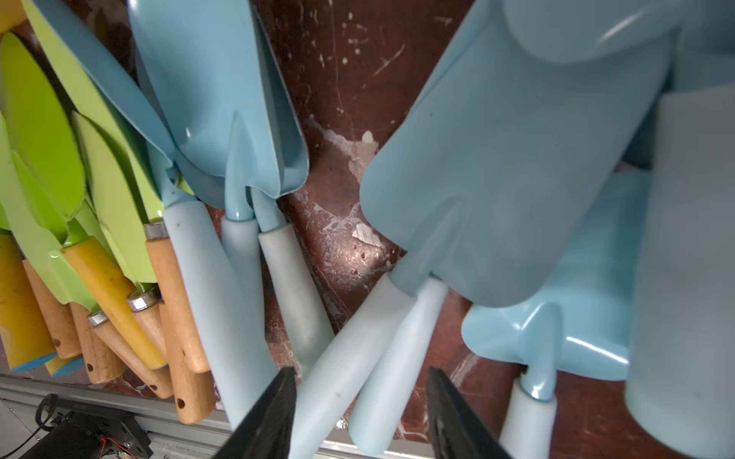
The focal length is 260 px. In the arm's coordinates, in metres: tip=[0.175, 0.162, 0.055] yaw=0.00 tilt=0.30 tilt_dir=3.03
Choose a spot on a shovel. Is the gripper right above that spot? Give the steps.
Shovel: pixel (476, 192)
Where the gripper would land: (373, 341)
Gap right in the picture ≈ 0.032 m
Gap up in the picture ≈ 0.059 m
Picture right, in the arm's axes = (cos(yaw), sin(yaw)) = (cos(0.00), sin(0.00)) = (1.000, 0.000)
Picture up, in the arm's axes = (-sin(yaw), cos(yaw)) = (0.000, 1.000)
Move = gap right × picture right + gap up × picture up = 0.032 × (1.000, 0.000) + 0.059 × (0.000, 1.000) = (0.032, 0.059) m
Goal = tip + move = (0.175, 0.162) + (0.032, 0.059) = (0.207, 0.221) m
Length of the move = √(0.032² + 0.059²) = 0.067 m
Lined up (within 0.02 m)? 0.067 ≥ 0.02, so no
